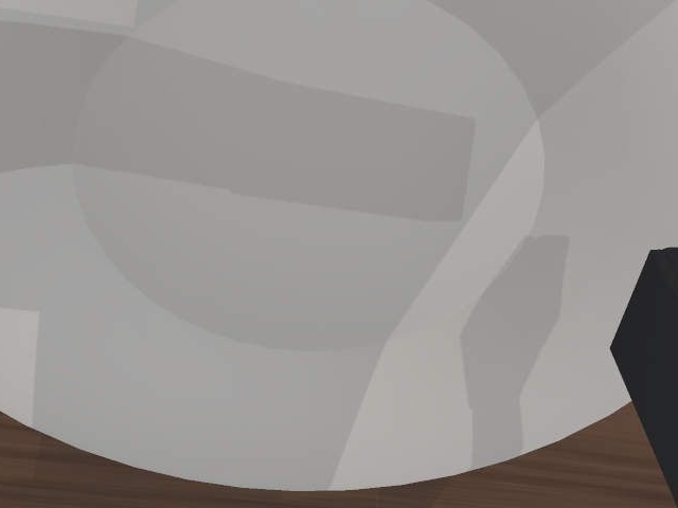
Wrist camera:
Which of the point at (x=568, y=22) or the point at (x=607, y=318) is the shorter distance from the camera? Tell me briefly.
The point at (x=568, y=22), it seems.
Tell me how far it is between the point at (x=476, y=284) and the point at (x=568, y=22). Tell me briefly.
5.5 centimetres or so.
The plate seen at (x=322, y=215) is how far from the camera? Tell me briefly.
Depth: 11.0 centimetres.
